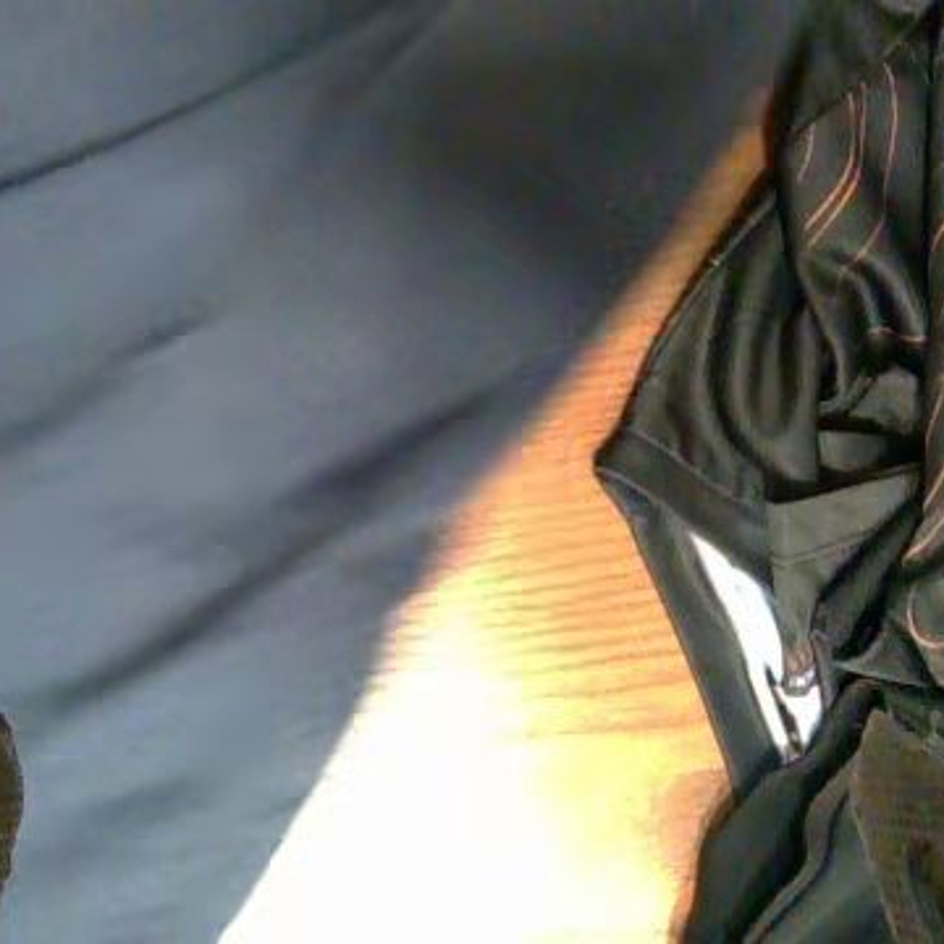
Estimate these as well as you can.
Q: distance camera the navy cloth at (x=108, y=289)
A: 26.1 centimeters.
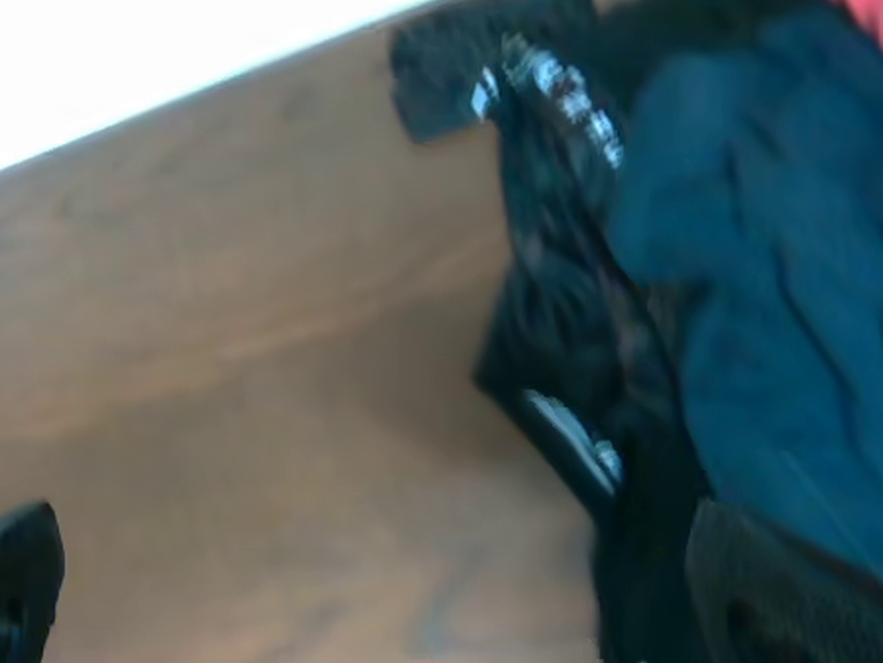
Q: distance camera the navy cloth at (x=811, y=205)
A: 38.5 centimeters.
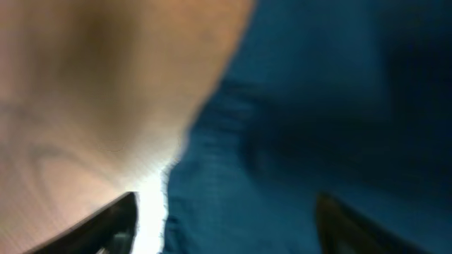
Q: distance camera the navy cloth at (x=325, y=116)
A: 20.6 centimeters.
